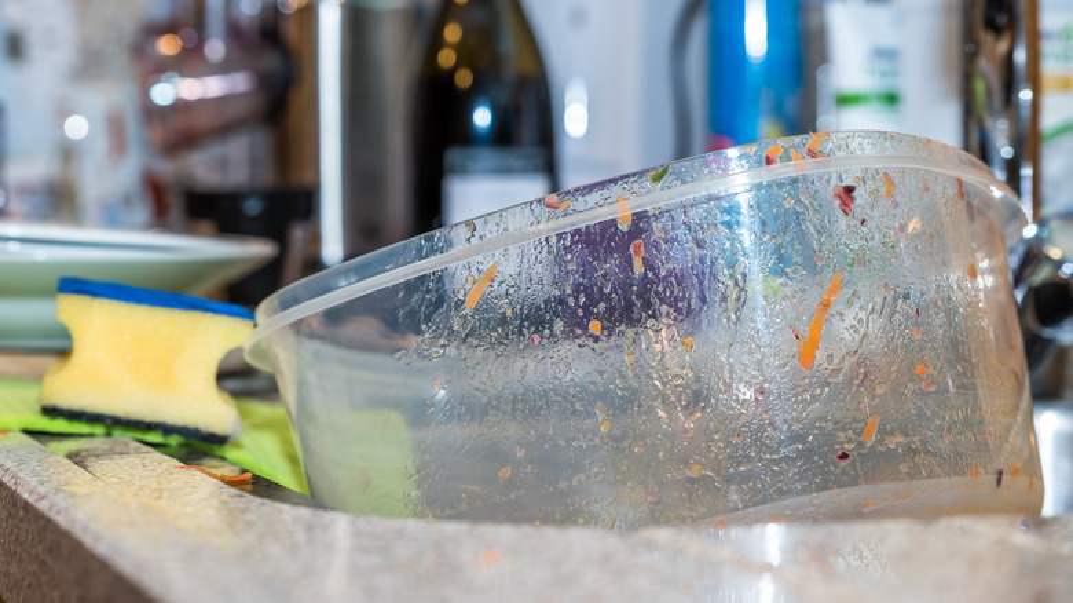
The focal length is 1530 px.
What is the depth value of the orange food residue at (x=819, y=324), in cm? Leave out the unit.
45.9
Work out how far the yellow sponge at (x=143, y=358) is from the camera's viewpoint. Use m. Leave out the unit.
0.563
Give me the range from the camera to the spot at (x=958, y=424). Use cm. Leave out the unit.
47.7
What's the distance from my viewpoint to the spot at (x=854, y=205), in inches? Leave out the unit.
18.4
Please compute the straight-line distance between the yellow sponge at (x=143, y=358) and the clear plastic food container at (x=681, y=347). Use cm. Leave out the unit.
21.5
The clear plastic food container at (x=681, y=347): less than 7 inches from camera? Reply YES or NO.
NO
